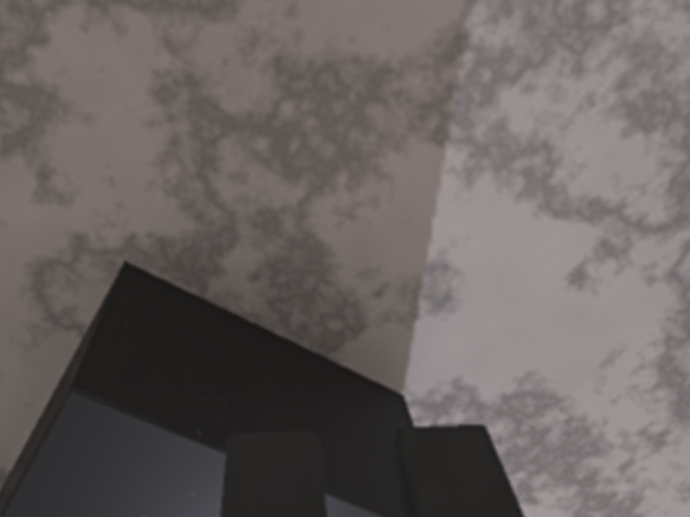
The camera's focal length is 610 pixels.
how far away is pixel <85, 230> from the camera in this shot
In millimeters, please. approx. 174 mm
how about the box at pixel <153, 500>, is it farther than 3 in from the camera yes
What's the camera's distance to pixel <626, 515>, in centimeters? approx. 25.9 cm
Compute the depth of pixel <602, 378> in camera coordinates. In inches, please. approx. 8.8 in
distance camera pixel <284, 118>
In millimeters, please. approx. 168 mm
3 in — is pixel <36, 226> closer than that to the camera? no
